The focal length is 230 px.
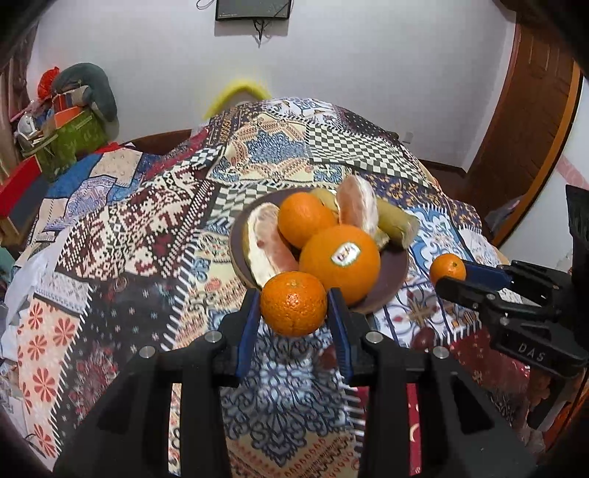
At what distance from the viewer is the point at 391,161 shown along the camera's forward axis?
0.449 meters

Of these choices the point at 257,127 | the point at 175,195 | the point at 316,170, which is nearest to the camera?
the point at 175,195

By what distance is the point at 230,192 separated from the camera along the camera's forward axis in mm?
322

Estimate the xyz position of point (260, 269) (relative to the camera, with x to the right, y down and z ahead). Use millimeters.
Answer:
(-30, 27, 188)

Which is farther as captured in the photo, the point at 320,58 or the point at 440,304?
the point at 320,58

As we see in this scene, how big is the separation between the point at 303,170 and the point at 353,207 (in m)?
0.174

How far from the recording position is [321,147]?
463 mm

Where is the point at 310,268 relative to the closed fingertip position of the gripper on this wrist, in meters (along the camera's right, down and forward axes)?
(0.012, -0.011, 0.038)

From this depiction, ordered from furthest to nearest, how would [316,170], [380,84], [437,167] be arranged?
1. [437,167]
2. [380,84]
3. [316,170]

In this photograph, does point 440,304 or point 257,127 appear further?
point 257,127

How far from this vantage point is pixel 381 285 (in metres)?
0.205

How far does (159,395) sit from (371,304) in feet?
0.563

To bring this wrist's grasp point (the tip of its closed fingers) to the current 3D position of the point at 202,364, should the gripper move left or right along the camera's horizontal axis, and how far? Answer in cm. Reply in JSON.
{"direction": "left", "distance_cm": 3.0}

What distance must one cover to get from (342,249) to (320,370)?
0.313 feet

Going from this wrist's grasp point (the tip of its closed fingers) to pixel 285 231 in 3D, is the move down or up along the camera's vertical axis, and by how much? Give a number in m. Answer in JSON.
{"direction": "up", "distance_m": 0.041}

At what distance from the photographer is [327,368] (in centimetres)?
15.4

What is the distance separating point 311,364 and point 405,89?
5.687ft

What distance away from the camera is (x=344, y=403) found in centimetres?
13.0

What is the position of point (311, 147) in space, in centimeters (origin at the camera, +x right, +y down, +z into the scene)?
(3.5, -18.9, 45.2)

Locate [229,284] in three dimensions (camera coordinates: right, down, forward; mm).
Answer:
(-60, 43, 198)

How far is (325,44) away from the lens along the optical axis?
0.965 metres

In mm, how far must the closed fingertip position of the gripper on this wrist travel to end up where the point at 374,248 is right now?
76

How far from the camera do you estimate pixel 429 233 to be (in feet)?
0.921

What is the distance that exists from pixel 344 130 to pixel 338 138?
0.050 metres

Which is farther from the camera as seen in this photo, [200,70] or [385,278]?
[200,70]

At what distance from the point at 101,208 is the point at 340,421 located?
385 millimetres

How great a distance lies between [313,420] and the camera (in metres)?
0.120
